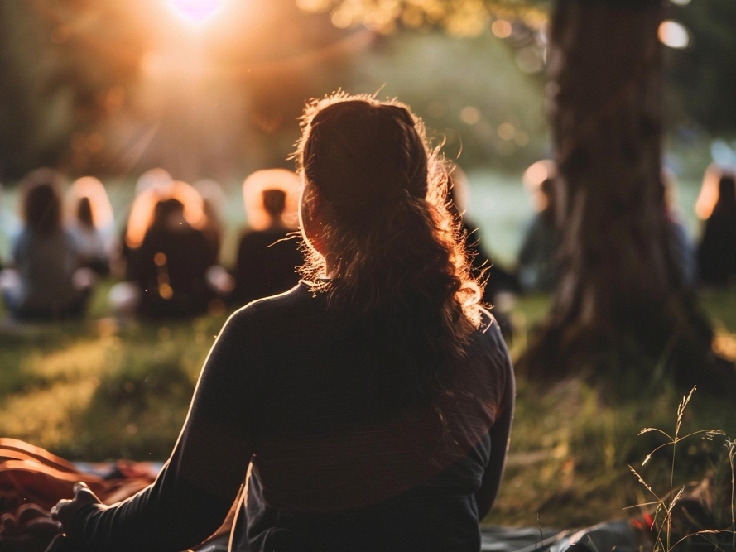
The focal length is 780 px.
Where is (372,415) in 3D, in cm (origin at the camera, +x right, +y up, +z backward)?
(1, -29, -166)

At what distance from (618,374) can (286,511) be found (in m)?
3.21

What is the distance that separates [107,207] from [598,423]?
7.78m

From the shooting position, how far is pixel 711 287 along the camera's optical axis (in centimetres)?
902

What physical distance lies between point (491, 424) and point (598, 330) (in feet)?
9.82

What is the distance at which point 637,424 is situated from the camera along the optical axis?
376cm

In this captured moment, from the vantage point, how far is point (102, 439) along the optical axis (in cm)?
447

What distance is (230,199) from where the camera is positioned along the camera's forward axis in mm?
21015

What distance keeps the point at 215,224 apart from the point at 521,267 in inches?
141

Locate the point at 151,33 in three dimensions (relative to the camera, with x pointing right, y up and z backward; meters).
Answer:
(-2.36, 2.64, -8.53)

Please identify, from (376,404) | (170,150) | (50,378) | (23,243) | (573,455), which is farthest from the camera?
(170,150)

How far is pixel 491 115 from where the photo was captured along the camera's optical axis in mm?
19027

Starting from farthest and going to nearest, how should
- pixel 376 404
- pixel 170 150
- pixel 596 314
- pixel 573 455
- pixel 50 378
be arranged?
1. pixel 170 150
2. pixel 50 378
3. pixel 596 314
4. pixel 573 455
5. pixel 376 404

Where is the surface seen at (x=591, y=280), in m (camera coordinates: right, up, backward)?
(1.36, -0.03, -4.75)

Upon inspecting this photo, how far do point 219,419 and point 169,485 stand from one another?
18 cm

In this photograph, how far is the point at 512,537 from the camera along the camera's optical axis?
280cm

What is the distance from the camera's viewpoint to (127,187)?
21.5m

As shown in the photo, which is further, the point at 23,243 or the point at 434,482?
the point at 23,243

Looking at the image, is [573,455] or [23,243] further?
[23,243]

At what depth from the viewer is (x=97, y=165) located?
60.4 ft

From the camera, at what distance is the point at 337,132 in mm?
1633

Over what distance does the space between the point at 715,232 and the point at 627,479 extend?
5909mm

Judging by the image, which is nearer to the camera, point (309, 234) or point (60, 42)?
point (309, 234)
